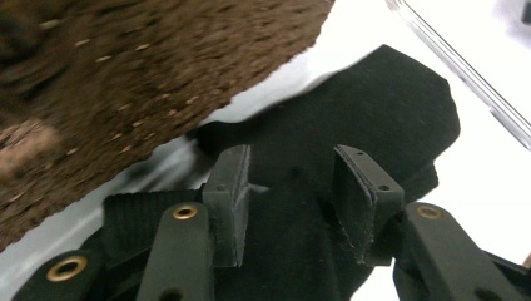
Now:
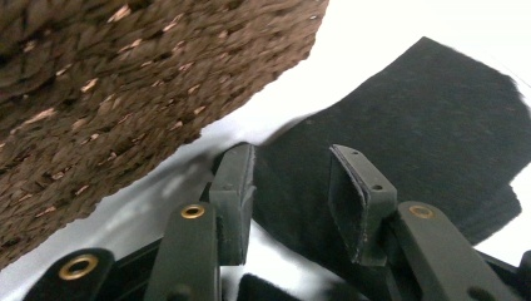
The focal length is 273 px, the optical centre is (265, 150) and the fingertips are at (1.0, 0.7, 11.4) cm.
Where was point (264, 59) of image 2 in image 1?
[283, 45]
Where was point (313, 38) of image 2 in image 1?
[319, 29]
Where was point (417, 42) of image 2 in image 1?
[378, 48]
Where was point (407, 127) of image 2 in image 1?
[363, 110]
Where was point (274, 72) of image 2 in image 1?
[287, 55]
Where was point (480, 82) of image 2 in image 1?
[424, 82]
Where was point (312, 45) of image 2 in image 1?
[317, 36]
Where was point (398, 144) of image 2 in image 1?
[355, 122]
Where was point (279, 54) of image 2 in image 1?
[294, 42]
